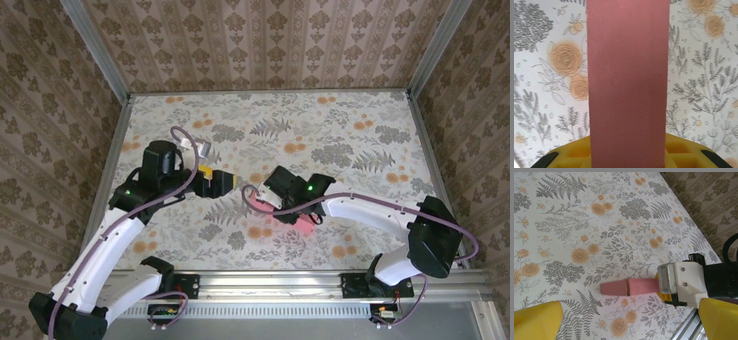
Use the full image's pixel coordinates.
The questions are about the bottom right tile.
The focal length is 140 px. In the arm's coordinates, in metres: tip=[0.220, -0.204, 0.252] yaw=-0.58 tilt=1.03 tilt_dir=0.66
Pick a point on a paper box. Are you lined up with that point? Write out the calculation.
Paper box: at (619, 287)
Going straight down, the gripper lands at: (576, 322)
Offset right in the image ~ 0.055 m
Offset up in the image ~ 0.056 m
Image right, in the arm's axes = (cos(yaw), sin(yaw)) = (cos(-0.58), sin(-0.58)) = (0.836, -0.548)
Image up, in the arm's axes = (-sin(yaw), cos(yaw)) = (0.548, 0.836)
Move = offset right * image right + offset up * image up = 0.055 * (0.836, -0.548) + 0.056 * (0.548, 0.836) = (0.077, 0.017) m
New position = tip + move = (0.220, -0.204) + (0.077, 0.017) = (0.297, -0.187) m
Distance to move = sqrt(0.077**2 + 0.017**2) = 0.079 m
Lined up (within 0.02 m)? 0.079 >= 0.02, so no
